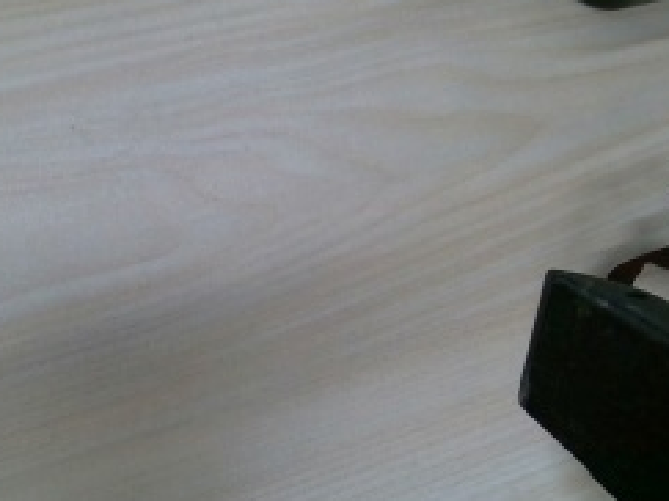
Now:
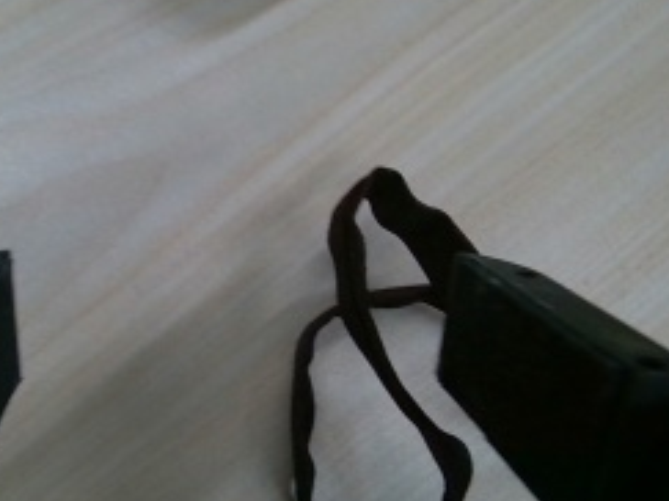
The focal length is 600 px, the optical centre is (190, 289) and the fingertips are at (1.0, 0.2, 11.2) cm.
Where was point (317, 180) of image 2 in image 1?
[642, 170]
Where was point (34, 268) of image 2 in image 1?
[432, 166]
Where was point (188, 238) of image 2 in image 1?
[545, 179]
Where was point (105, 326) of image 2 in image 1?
[476, 219]
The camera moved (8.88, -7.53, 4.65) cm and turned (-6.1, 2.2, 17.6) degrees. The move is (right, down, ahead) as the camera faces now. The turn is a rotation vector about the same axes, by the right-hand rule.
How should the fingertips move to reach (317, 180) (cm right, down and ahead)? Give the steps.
In image 1: (642, 170)
Lens distortion: small
Without the rotation = (642, 170) rotated by (6.1, -2.2, -17.6) degrees = (557, -24)
Disparity in x = 557 − 317 = 240 px
Pixels from centre = 557 − 190 = 367 px
Depth = (focal length × move right − pixels from centre × move ahead) ÷ disparity = (600 × 8.88 − 367 × 4.65) ÷ 240 = (5328 − 1706.55) ÷ 240 = 3621.45 ÷ 240 = 15.1 cm
Right of the camera = (x − centre x) × depth ÷ focal length = (317 − 190) × 15.1 ÷ 600 = 3.2 cm
Down from the camera = (y − centre y) × depth ÷ focal length = (180 − 289) × 15.1 ÷ 600 = -2.7 cm
Offset = (right, down, depth) − fingertips = (3.2, -2.7, 15.1) − (1.0, 0.2, 11.2) = (2.2, -2.9, 3.9) cm
Between the fingers? no
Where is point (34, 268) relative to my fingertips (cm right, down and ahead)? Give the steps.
In image 1: (432, 166)
Lens distortion: small
Without the rotation = (432, 166) rotated by (6.1, -2.2, -17.6) degrees = (355, 35)
Disparity in x = 355 − 34 = 321 px
Pixels from centre = 355 − 190 = 165 px
Depth = (focal length × move right − pixels from centre × move ahead) ÷ disparity = (600 × 8.88 − 165 × 4.65) ÷ 321 = (5328 − 767.25) ÷ 321 = 4560.75 ÷ 321 = 14.2 cm
Right of the camera = (x − centre x) × depth ÷ focal length = (34 − 190) × 14.2 ÷ 600 = -3.7 cm
Down from the camera = (y − centre y) × depth ÷ focal length = (268 − 289) × 14.2 ÷ 600 = -0.5 cm
Offset = (right, down, depth) − fingertips = (-3.7, -0.5, 14.2) − (1.0, 0.2, 11.2) = (-4.7, -0.7, 3.0) cm
Between the fingers? no
